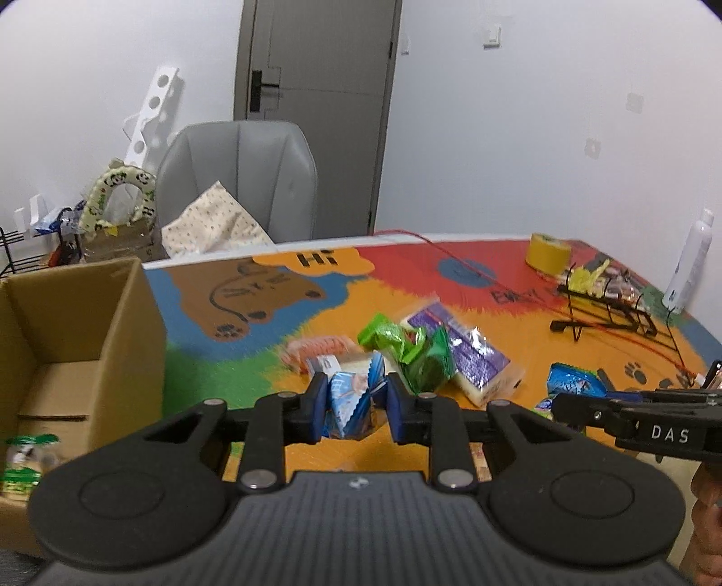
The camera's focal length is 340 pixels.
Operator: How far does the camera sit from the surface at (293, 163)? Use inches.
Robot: 34.7 in.
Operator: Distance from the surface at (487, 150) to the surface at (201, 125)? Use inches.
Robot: 39.7 in.
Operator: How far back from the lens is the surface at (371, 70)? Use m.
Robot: 1.593 m.
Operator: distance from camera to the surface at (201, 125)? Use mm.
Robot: 835 mm.
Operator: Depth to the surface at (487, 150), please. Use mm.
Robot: 1128 mm.
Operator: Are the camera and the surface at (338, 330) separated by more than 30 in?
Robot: No.
